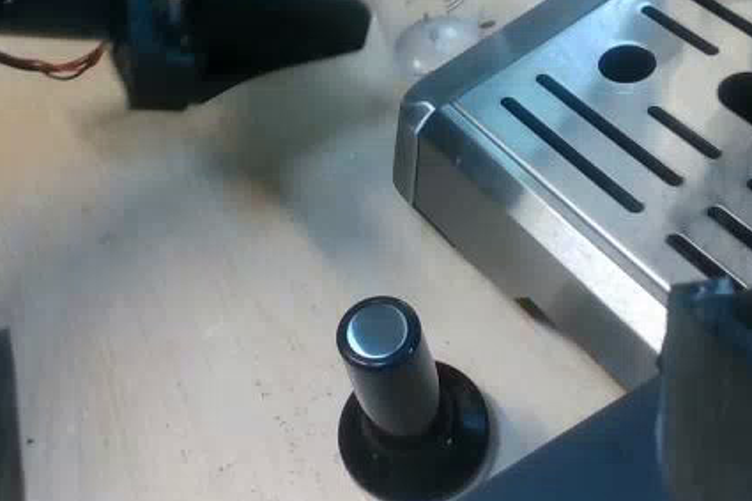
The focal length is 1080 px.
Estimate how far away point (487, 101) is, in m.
0.374
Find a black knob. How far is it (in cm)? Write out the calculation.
Pixel: (416, 423)
Edges: (342, 453), (449, 366)
Apparent size = √((449 − 342)² + (453 − 366)²) = 138 px
Actual size ≈ 4.5 cm
Distance from the camera = focal length × actual size ÷ apparent size = 1080 × 4.5 ÷ 138 = 35.2 cm
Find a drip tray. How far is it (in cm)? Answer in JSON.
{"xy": [680, 137], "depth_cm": 34.6}
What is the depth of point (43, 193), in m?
0.477
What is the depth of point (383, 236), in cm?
41.7
